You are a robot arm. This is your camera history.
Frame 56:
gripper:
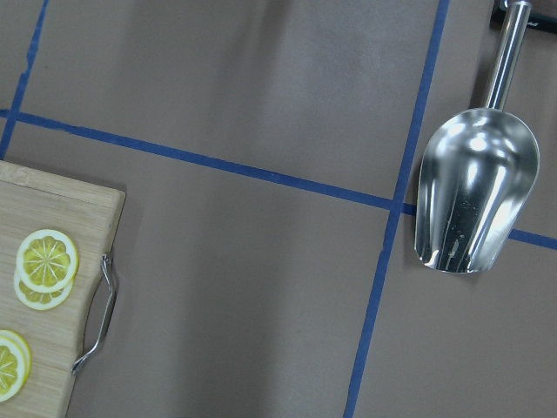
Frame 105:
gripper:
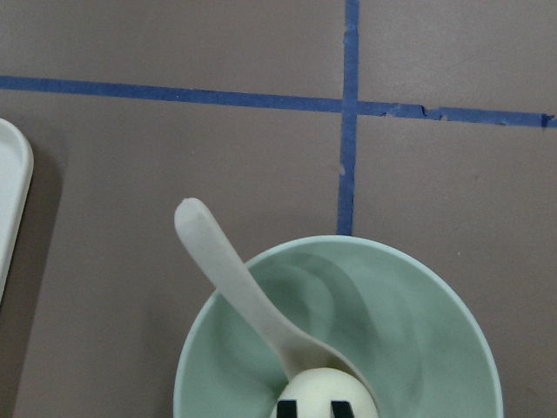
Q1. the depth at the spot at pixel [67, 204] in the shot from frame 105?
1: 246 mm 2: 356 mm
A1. 1

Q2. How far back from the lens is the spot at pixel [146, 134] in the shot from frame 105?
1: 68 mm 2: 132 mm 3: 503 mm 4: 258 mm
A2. 4

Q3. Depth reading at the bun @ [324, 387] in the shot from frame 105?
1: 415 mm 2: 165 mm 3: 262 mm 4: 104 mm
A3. 2

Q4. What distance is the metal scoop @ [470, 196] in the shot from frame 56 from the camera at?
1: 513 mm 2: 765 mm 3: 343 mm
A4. 3

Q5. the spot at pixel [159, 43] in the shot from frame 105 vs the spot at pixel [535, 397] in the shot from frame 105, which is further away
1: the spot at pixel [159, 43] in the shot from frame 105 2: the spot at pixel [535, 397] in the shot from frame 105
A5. 1

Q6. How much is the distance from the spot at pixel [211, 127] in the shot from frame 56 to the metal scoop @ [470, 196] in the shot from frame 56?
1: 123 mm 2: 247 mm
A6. 2

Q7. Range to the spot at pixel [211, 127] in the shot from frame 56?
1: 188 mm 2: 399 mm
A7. 2

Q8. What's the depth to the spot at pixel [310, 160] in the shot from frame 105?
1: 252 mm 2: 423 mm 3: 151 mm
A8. 1

